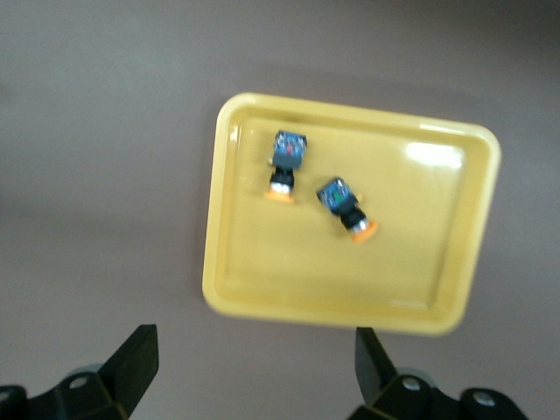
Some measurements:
How far should the end effector advance along its axis to be level with the tray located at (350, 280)? Round it.

28 centimetres

Does the tray lie on the left-hand or right-hand side of the gripper?

Right

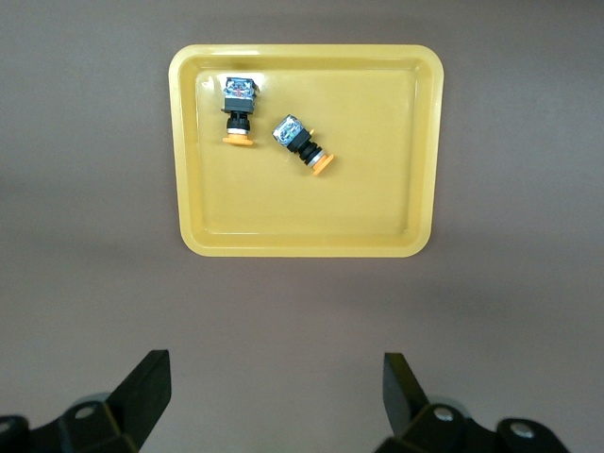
How far should the end effector advance along its axis to be level with the yellow tray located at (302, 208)? Round it.

35 centimetres

Does the yellow tray lie on the left-hand or right-hand side of the gripper?

Right

